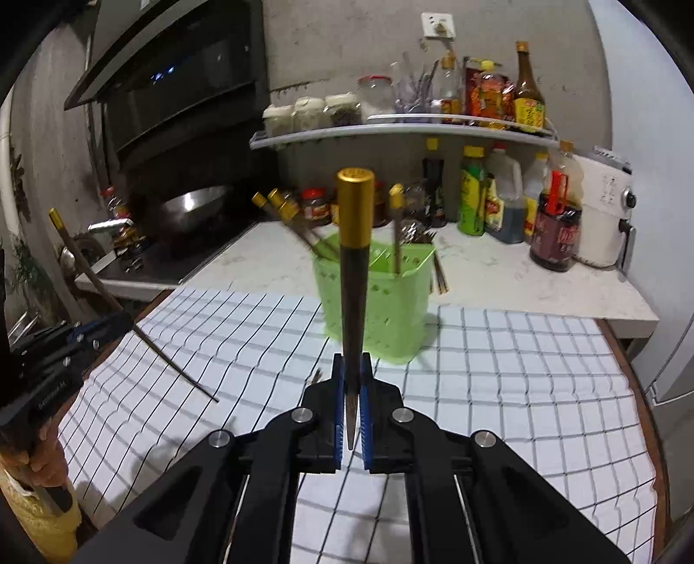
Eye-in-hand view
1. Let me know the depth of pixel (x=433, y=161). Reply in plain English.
In camera coordinates, pixel (x=433, y=161) has a depth of 24.3 inches.
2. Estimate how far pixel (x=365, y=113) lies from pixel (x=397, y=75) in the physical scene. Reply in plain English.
The 3D distance between pixel (x=397, y=75) and pixel (x=365, y=113) comes to 5.2 inches.
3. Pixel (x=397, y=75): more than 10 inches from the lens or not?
Yes
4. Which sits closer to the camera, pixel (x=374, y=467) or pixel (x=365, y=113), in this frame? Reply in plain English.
Between pixel (x=374, y=467) and pixel (x=365, y=113), the one that comes first in depth is pixel (x=374, y=467).
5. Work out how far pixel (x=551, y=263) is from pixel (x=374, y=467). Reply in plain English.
In the real scene, pixel (x=551, y=263) and pixel (x=374, y=467) are separated by 24.4 inches, point to point.
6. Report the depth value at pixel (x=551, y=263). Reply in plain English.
Pixel (x=551, y=263) sits 18.7 inches from the camera.
